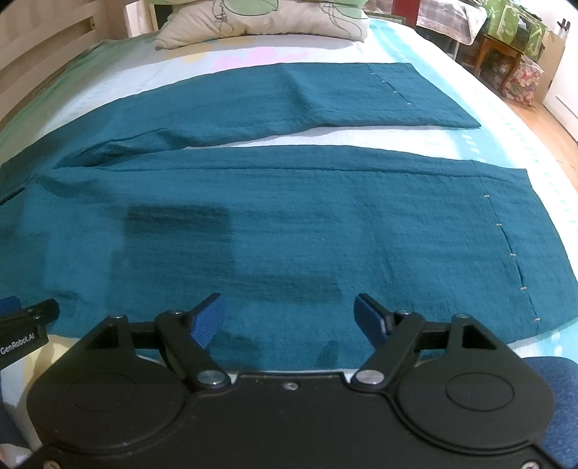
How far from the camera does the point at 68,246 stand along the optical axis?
0.652ft

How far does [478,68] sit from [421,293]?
1.953 m

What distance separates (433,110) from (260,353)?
1.285 feet

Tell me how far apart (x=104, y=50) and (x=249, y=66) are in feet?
2.916

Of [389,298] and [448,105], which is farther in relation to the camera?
[448,105]

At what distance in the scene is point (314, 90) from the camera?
32.9 centimetres

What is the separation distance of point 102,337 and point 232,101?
33.6cm

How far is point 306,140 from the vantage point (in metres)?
0.280

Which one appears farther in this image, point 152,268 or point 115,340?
point 152,268

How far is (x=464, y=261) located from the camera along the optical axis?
198mm

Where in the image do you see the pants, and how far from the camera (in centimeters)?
(289, 216), 22.2 centimeters

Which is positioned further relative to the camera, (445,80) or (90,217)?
(445,80)

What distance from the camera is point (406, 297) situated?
18.3 cm

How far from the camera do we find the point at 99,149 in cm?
24.4

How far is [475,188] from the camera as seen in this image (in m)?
0.246

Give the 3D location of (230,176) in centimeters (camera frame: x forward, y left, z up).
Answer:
(24.4, 5.9, 6.4)

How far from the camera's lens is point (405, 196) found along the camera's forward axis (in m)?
0.235

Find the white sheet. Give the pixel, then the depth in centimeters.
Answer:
(506, 119), 37.5 centimeters

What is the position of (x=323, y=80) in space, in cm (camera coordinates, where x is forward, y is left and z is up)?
(35.2, -4.6, 24.9)
